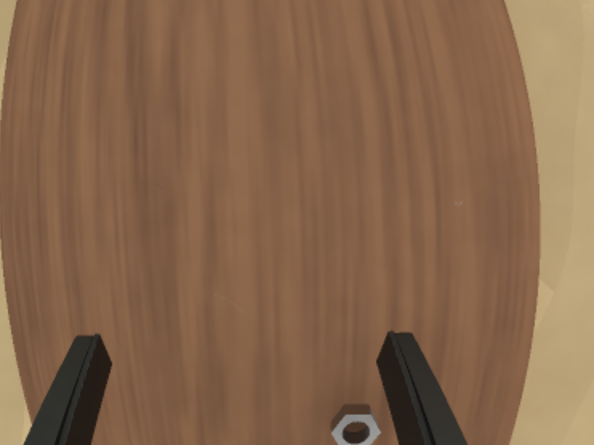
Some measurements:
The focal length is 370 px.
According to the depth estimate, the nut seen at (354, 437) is 12 cm from the camera.
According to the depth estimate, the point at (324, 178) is 12 cm from the camera.
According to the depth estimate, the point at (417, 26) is 12 cm from the camera.
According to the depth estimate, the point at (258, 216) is 13 cm from the camera.
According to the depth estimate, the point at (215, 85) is 13 cm from the camera.
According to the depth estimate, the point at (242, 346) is 13 cm from the camera.
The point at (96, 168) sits 13 cm from the camera.
